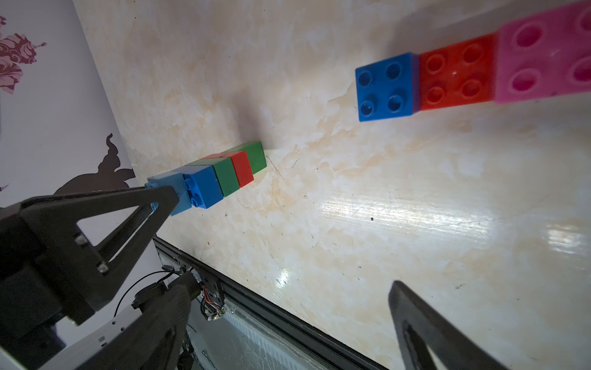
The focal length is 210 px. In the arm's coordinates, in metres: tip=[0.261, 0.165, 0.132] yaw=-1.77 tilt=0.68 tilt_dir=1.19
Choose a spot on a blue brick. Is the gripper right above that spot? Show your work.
Blue brick: at (202, 184)
Where the gripper would land: (376, 199)
Offset right in the picture: about -0.122 m
Offset up in the picture: about 0.012 m
Picture right, in the arm's axes = (cos(yaw), sin(yaw)) = (cos(-1.77), sin(-1.77)) = (-0.198, -0.980)
Picture up, in the arm's axes = (-sin(yaw), cos(yaw)) = (0.980, -0.198)
Move = offset right * picture right + offset up * picture up = -0.122 * (-0.198, -0.980) + 0.012 * (0.980, -0.198) = (0.036, 0.117) m
Target = tip + move = (0.261, 0.165) + (0.036, 0.117) = (0.297, 0.282) m
Length of the move = sqrt(0.036^2 + 0.117^2) = 0.122 m
Lined up (within 0.02 m)? 0.122 >= 0.02, so no
